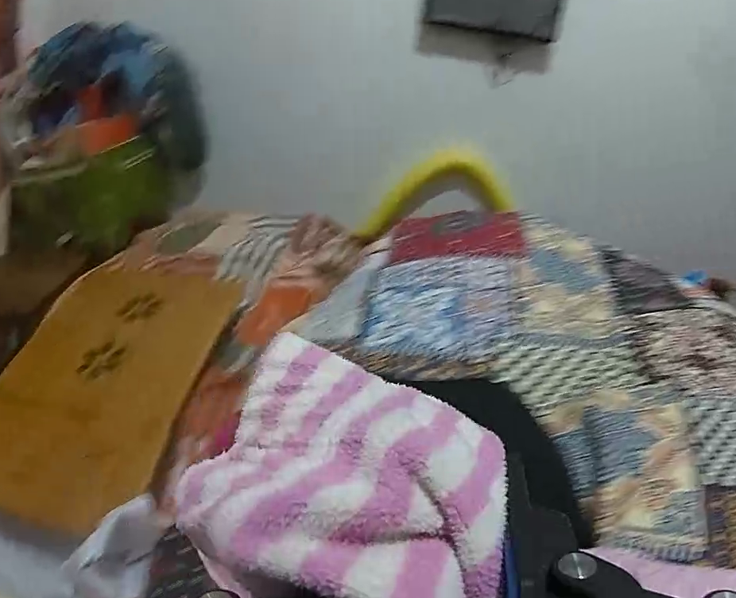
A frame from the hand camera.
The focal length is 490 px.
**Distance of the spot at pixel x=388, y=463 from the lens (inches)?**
The camera is 3.3 in from the spot at pixel x=388, y=463.

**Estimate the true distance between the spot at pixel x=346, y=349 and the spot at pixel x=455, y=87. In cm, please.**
My estimate is 110.5 cm.

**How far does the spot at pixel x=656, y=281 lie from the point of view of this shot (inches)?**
Roughly 29.5 in.

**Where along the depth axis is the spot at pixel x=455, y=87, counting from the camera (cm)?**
The spot at pixel x=455, y=87 sits about 142.5 cm away.

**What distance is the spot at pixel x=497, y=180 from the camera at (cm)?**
The depth is 155.2 cm.

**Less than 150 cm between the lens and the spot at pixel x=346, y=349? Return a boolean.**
True

